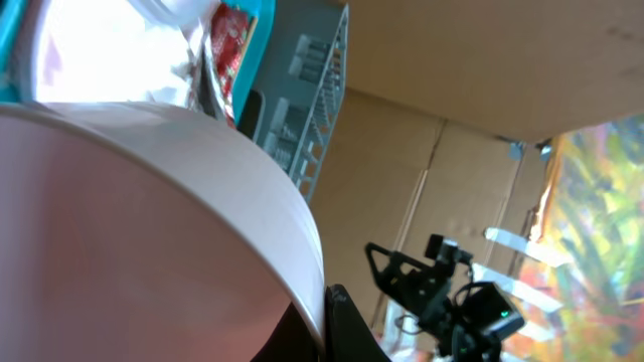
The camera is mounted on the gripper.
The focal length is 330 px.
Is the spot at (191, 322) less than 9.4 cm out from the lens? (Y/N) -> N
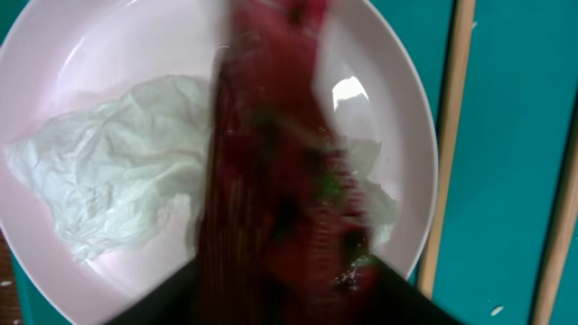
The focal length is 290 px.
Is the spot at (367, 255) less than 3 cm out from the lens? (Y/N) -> N
